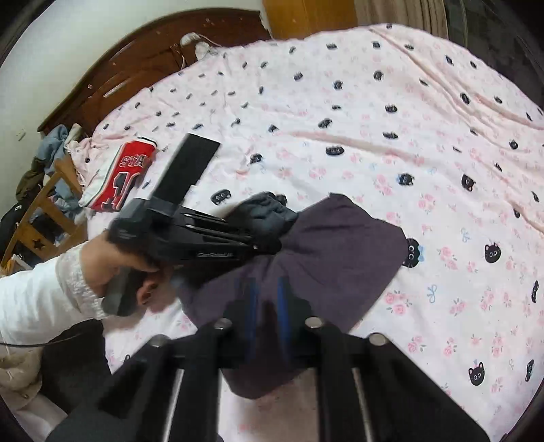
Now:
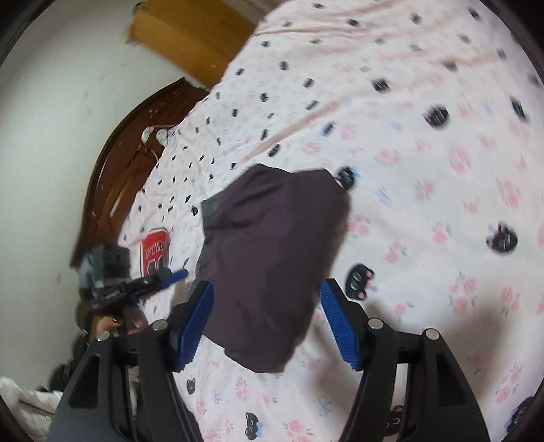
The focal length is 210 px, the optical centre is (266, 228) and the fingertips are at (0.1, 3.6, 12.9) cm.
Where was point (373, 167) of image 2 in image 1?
[434, 258]
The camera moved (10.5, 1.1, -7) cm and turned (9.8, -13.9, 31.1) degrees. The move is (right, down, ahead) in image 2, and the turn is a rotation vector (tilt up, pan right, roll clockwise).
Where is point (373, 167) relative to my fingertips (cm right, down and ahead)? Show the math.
Same point in image 1: (434, 258)
Lens distortion: too large to triangulate
Estimated depth ≈ 20.2 cm
Right of the camera ≈ 11.7 cm
Down from the camera ≈ -6.7 cm
Offset = (right, down, depth) − fingertips = (11.7, -6.7, 20.2) − (0.1, 3.6, 12.9) = (11.6, -10.3, 7.3) cm
Is that point where the fingertips would close? no
